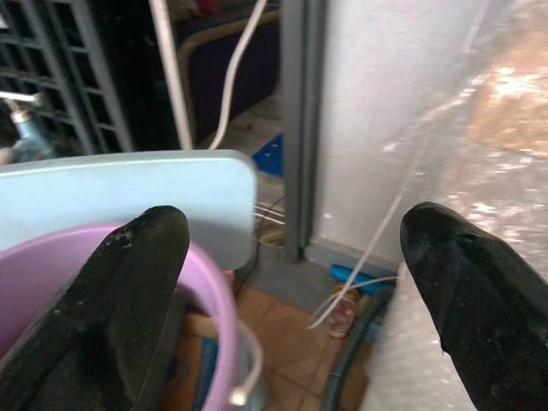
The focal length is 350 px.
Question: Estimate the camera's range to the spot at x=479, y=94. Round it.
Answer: Roughly 7 in

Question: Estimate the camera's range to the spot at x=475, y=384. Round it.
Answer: Roughly 3 in

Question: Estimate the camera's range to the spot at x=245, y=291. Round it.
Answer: Roughly 41 in

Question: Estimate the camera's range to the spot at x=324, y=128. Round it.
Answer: Roughly 35 in

